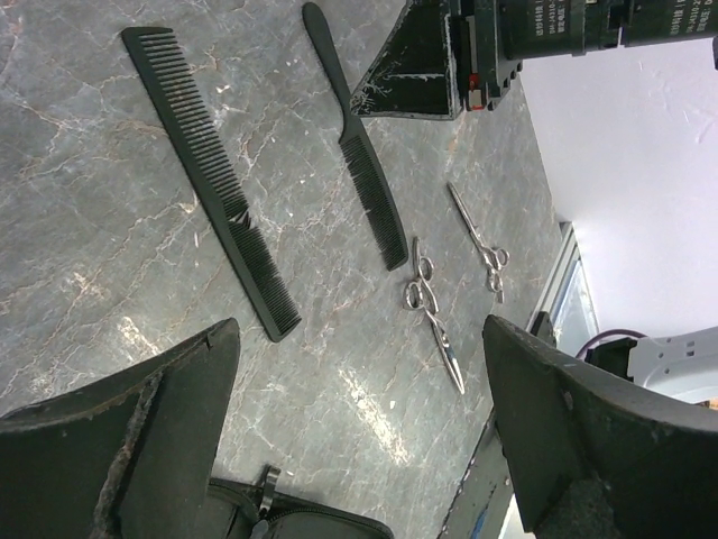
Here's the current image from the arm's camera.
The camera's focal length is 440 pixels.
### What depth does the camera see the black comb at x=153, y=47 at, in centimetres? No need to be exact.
22 cm

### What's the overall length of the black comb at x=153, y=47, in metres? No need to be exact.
0.18 m

